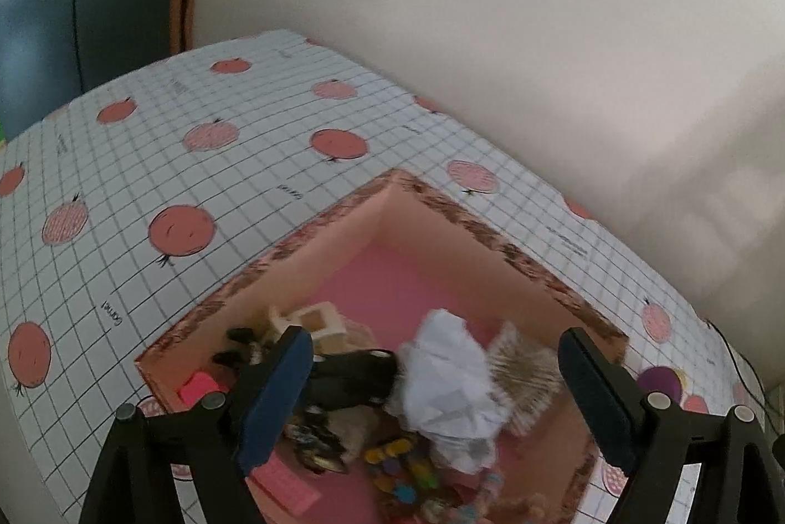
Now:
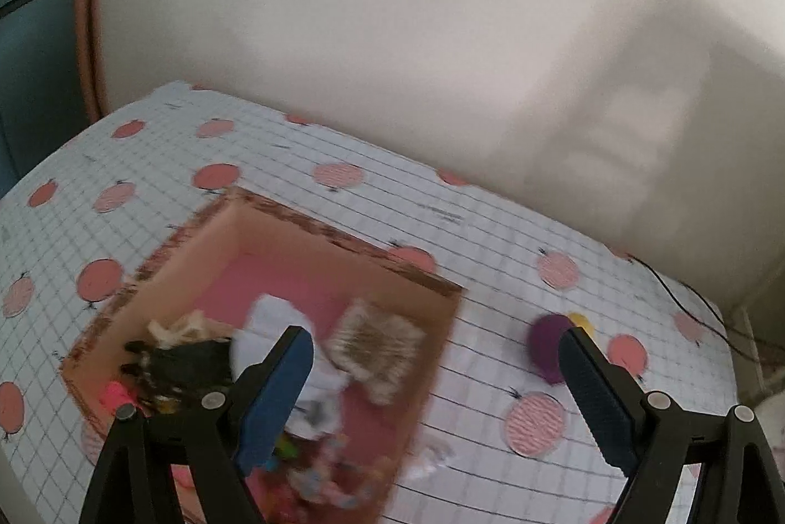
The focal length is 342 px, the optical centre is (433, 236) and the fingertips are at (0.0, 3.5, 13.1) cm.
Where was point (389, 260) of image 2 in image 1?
[565, 294]
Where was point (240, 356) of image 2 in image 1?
[416, 378]
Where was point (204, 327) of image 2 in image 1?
[347, 330]
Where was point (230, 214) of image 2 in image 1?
[383, 198]
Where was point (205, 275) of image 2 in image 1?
[336, 261]
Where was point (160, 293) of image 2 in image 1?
[288, 276]
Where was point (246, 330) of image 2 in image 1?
[417, 347]
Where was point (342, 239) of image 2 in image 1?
[521, 261]
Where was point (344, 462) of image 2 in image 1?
[501, 498]
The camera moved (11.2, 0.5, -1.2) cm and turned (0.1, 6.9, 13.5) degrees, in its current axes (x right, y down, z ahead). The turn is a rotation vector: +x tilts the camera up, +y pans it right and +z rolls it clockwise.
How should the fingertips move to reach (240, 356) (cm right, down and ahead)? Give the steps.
Match in image 1: (416, 378)
Lens distortion: too large to triangulate
Depth ≈ 18.3 cm
Right of the camera ≈ -12.3 cm
Down from the camera ≈ 7.6 cm
Offset = (right, down, depth) − fingertips = (-12.3, 7.6, 18.3) − (0.0, 3.5, 13.1) = (-12.3, 4.1, 5.2) cm
Between the fingers? no
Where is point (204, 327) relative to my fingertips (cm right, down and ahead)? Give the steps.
Match in image 1: (347, 330)
Lens distortion: too large to triangulate
Depth ≈ 22.0 cm
Right of the camera ≈ -18.2 cm
Down from the camera ≈ 7.2 cm
Offset = (right, down, depth) − fingertips = (-18.2, 7.2, 22.0) − (0.0, 3.5, 13.1) = (-18.2, 3.7, 8.9) cm
Between the fingers? no
